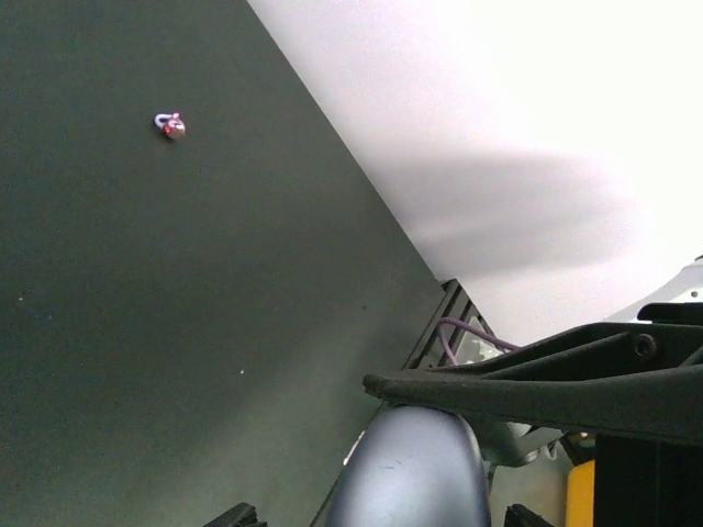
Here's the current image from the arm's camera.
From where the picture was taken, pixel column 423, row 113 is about 648 millimeters away.
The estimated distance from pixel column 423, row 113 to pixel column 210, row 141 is 304 millimeters.
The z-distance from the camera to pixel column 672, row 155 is 551 millimeters.
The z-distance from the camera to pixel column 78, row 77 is 395 millimeters.
